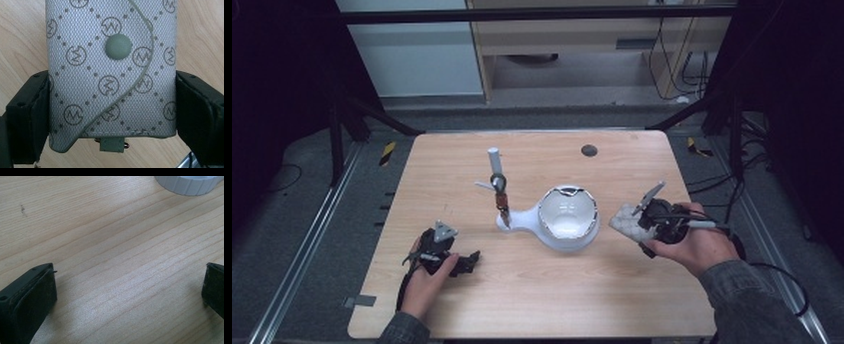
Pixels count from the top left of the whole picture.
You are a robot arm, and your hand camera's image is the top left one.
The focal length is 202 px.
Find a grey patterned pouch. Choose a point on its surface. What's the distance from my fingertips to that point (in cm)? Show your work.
Where the fingertips would meet: pixel (109, 86), depth ≈ 11.2 cm
Grey patterned pouch: pixel (111, 47), depth ≈ 7.2 cm
Forward = object depth − fingertip depth = 7.2 − 11.2 = -4.0 cm
Right of the fingertips ≈ -0.3 cm
Down from the fingertips ≈ -1.7 cm
Straight-line distance = √(forward² + right² + down²) = √((-4.0)² + (-0.3)² + (-1.7)²) = 4.4 cm
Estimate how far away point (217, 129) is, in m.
0.063
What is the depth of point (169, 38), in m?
0.076
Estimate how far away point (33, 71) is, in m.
0.203
